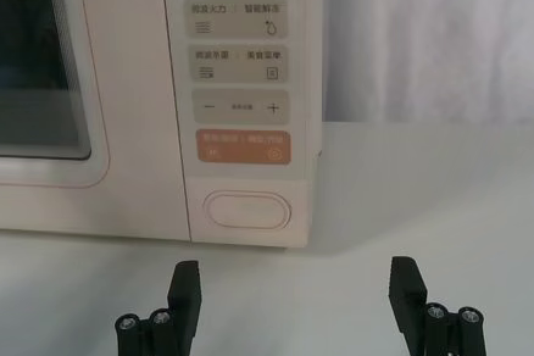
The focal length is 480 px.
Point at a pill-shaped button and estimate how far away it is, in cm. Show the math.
Location: (246, 211)
Opposite edges: (204, 208), (290, 211)
Size in pixels = sqrt((290 - 204)^2 + (211 - 208)^2) = 86 px
Physical size ≈ 5.7 cm
Distance from the camera = focal length * physical size / size in pixels = 480 * 5.7 / 86 = 31.8 cm
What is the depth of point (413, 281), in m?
0.158
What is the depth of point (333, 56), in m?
0.615
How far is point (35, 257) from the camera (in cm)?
33.8
